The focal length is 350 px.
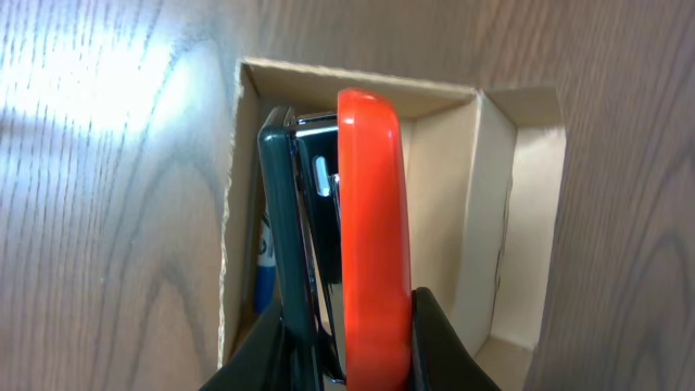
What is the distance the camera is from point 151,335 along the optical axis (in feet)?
0.94

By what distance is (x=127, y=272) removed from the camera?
27.9cm

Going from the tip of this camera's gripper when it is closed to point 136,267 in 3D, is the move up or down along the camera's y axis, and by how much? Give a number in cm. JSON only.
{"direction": "down", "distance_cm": 2.4}

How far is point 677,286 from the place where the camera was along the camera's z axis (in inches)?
14.42

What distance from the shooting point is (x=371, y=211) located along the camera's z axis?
0.216ft

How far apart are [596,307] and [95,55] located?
50.3 cm

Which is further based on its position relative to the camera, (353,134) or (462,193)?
(462,193)

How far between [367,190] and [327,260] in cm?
1.7

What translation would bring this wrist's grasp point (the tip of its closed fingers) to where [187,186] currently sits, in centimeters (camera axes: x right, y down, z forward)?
(-12.5, -4.1, 18.6)

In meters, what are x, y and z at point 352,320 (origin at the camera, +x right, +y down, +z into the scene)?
(0.002, 0.024, 0.067)

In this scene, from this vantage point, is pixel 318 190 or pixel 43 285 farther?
pixel 43 285

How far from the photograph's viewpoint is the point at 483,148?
22.8 cm

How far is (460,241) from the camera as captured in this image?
220mm

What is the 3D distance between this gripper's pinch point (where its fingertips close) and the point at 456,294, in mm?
149

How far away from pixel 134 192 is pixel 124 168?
20 mm

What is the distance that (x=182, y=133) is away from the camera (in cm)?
27.7

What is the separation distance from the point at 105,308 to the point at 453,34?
369 millimetres

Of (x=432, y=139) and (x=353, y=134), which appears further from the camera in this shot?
(x=432, y=139)

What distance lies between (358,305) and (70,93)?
301mm

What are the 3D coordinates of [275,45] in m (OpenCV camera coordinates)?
(-0.056, -0.120, 0.284)

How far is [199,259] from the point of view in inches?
11.30

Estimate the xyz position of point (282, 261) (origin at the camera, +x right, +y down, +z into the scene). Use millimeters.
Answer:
(-12, 13, 70)

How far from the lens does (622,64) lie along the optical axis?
336 mm

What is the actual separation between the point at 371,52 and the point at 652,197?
0.32 m

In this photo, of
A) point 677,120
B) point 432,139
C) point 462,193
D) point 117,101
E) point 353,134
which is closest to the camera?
point 353,134

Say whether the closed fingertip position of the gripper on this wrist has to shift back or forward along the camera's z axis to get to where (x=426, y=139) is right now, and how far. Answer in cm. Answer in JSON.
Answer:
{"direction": "forward", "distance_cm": 15.9}

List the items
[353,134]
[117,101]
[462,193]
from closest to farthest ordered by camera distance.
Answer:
[353,134] < [462,193] < [117,101]
